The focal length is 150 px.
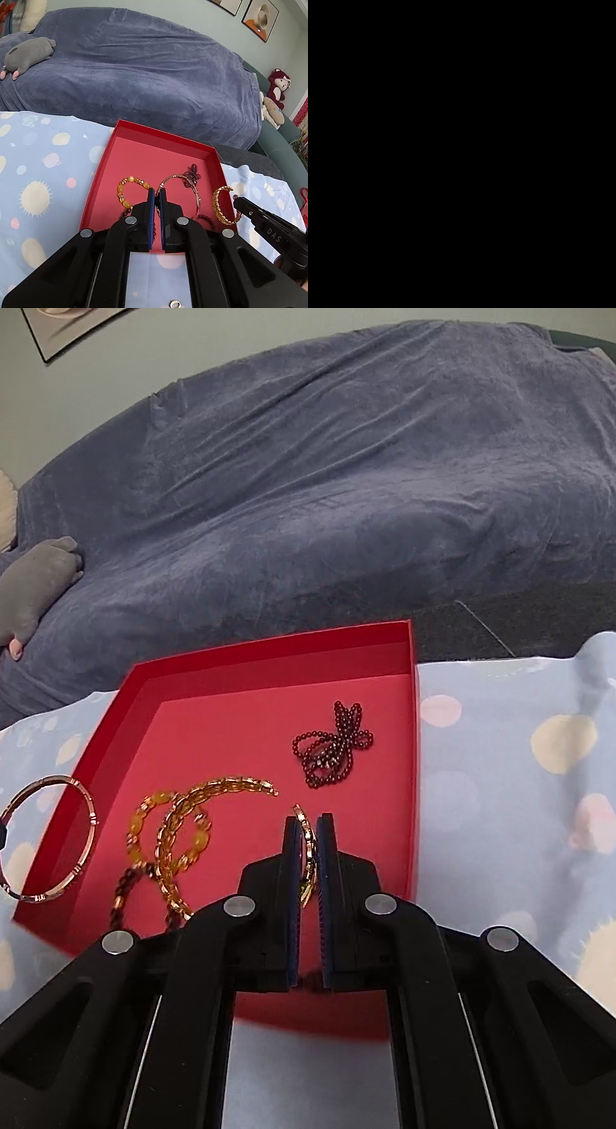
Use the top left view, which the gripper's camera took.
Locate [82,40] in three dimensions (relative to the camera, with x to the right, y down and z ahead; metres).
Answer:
(-0.565, -0.888, 0.787)

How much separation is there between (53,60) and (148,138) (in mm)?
1040

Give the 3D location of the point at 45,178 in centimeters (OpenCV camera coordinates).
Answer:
(-19.5, 4.4, 20.7)

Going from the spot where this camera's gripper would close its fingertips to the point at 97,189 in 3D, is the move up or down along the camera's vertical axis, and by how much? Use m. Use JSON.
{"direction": "down", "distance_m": 0.025}

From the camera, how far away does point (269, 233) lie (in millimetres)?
95

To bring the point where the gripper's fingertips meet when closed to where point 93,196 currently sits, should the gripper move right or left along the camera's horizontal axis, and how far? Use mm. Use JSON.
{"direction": "left", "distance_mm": 93}

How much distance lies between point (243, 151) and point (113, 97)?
0.66 meters

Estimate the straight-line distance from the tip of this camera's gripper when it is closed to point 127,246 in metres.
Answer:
0.07

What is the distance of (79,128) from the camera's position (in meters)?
0.32

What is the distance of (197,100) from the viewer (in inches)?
33.87

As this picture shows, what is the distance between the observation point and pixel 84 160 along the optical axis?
263 millimetres

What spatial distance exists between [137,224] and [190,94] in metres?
0.95

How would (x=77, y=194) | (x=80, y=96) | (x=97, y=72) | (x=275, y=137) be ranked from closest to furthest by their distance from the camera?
(x=77, y=194), (x=80, y=96), (x=97, y=72), (x=275, y=137)

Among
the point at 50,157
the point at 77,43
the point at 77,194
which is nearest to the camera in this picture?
the point at 77,194

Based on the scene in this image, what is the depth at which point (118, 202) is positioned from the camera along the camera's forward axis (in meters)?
0.23

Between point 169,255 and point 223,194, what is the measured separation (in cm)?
15.9

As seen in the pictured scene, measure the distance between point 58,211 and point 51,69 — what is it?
84.7cm

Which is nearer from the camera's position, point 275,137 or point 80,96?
point 80,96

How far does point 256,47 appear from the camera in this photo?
45.66 inches

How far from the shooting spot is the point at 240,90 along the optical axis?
1068 millimetres

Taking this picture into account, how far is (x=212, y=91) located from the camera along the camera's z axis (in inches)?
40.19

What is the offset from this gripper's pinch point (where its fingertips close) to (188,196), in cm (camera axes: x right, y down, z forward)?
(6.7, 5.1, 15.3)

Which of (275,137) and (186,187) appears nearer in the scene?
(186,187)

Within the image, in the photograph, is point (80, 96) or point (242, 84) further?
point (242, 84)

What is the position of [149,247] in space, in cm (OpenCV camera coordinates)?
(-0.3, 4.9, 6.4)

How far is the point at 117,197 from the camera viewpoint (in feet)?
0.77

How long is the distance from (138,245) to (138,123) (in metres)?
0.78
